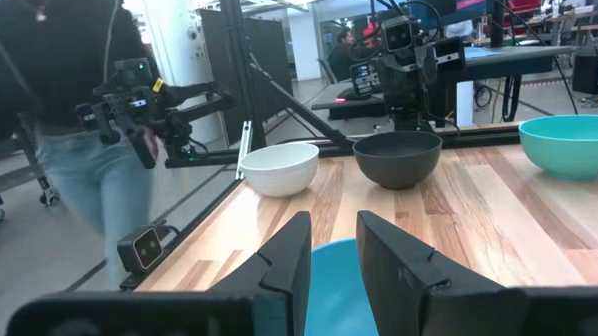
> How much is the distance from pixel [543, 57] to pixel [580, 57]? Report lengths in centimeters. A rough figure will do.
471 centimeters.
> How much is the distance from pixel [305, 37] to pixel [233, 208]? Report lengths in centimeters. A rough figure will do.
472 centimeters.
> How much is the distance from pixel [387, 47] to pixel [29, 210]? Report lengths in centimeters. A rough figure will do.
396 centimeters.
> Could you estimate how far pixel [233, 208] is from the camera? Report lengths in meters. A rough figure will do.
0.59 meters.
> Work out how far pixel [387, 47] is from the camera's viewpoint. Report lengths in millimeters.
557 millimeters.
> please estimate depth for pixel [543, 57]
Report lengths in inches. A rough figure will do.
37 inches.
